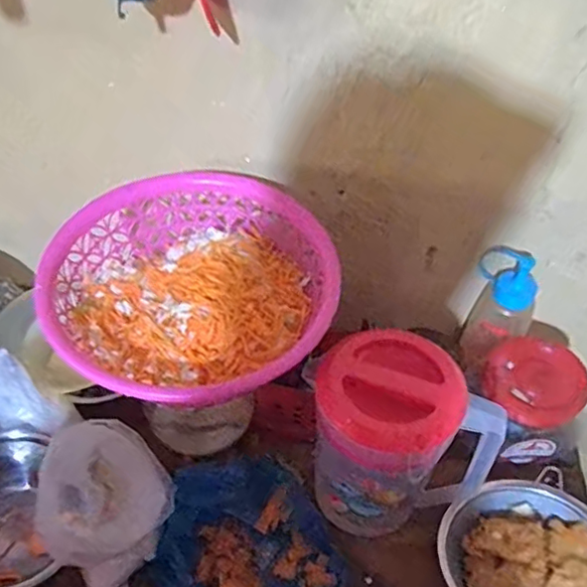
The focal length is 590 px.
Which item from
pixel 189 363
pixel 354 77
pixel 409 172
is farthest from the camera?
pixel 409 172

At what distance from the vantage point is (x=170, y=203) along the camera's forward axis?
0.636 m

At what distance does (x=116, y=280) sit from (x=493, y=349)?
419 mm

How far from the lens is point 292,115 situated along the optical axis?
605mm

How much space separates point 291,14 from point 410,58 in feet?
0.360

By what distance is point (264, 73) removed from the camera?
58.2 centimetres

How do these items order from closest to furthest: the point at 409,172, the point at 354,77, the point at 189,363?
the point at 189,363 < the point at 354,77 < the point at 409,172

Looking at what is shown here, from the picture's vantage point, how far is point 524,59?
54.3 cm

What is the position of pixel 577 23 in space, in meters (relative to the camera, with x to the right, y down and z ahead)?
(0.225, -0.212, 0.521)

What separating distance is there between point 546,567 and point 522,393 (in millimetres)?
174

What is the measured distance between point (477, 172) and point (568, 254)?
0.153m

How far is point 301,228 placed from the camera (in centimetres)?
59.4

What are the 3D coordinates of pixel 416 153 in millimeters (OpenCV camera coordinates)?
(120, -136, 620)

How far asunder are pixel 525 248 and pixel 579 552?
320mm

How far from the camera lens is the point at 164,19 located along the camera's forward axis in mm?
556

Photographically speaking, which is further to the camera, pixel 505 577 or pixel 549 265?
pixel 549 265

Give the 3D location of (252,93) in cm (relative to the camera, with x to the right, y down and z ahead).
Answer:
(-4.1, -19.0, 59.9)

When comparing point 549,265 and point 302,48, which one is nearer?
point 302,48

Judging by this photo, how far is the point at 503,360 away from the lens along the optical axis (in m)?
0.663

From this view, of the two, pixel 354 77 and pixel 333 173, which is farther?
pixel 333 173

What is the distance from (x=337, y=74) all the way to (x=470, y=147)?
148 millimetres

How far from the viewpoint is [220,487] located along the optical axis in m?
0.615

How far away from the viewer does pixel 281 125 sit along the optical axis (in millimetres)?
616
